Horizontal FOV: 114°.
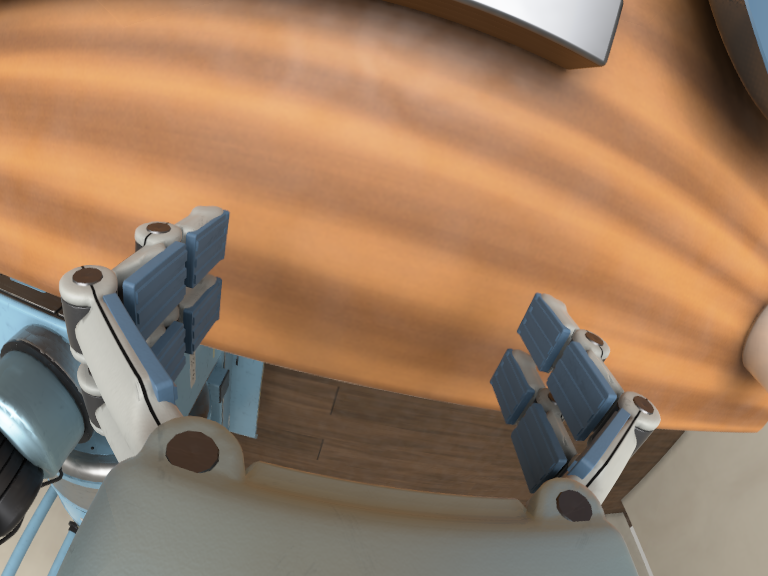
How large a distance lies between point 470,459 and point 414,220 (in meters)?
1.470

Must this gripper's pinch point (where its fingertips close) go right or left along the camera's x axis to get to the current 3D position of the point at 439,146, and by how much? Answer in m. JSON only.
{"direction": "right", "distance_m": 0.029}

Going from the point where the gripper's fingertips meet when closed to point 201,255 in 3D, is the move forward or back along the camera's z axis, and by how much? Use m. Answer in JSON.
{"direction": "back", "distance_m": 0.036}

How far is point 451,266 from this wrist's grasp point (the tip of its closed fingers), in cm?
6.2

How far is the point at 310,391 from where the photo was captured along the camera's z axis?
1.239 meters

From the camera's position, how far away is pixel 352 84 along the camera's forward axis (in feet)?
0.502

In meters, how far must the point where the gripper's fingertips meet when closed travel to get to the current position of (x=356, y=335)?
0.068

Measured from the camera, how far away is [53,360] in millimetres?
379

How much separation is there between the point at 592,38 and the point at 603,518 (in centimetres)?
15.4

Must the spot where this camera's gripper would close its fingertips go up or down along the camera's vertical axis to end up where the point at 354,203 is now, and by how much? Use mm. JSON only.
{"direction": "up", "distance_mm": 47}

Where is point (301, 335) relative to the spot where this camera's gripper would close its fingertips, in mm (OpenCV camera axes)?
(-42, 20, 64)

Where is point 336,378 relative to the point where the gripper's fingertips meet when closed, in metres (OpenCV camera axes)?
(-0.025, 0.048, 0.080)

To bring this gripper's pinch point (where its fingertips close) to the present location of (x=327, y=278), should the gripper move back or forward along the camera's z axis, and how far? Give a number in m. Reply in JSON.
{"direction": "forward", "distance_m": 0.048}

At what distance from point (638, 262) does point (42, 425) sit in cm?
62.7

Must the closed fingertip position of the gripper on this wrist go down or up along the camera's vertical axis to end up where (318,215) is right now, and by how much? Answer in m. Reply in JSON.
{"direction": "up", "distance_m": 0.042}

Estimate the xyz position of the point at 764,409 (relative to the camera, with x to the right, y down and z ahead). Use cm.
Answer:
(43.9, 14.0, 27.4)

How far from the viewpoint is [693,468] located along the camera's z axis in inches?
51.57

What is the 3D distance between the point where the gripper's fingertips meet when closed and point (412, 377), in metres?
0.093

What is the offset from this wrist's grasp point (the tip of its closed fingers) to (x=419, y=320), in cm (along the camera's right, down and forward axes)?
(2.3, 1.1, 5.9)

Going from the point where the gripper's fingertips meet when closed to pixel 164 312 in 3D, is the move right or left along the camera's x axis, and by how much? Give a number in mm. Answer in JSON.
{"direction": "left", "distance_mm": 56}
